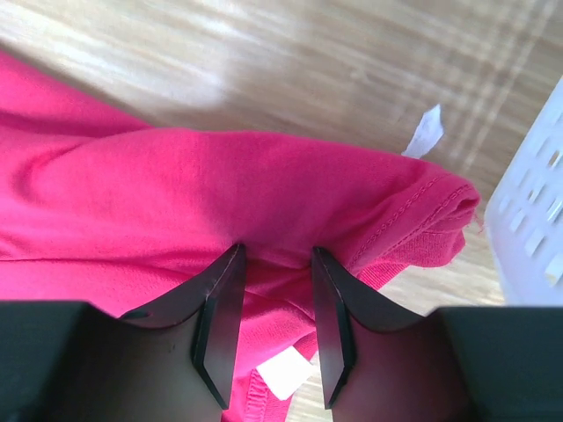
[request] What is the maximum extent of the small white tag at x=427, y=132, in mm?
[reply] 19 mm.
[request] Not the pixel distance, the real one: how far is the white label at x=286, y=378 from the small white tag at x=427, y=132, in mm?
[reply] 130 mm.
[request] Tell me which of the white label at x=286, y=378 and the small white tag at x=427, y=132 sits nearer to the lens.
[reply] The small white tag.
